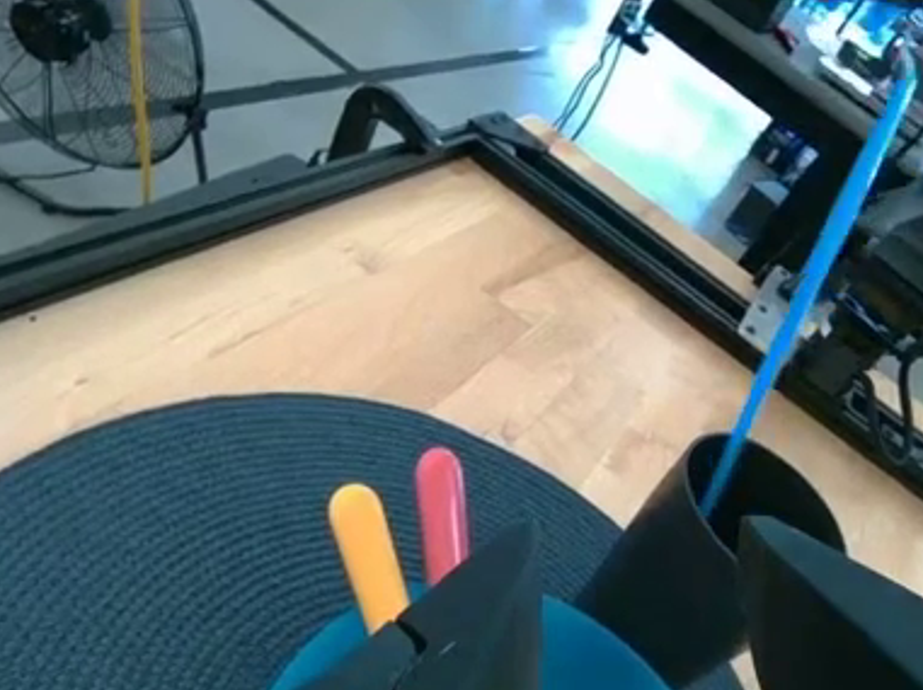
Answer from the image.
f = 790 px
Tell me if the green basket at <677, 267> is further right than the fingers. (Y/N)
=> Green basket not found
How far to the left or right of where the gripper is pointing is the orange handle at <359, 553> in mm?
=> Left: 76 mm
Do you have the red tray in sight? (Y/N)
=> N
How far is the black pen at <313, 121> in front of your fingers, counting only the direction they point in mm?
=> Not in the image
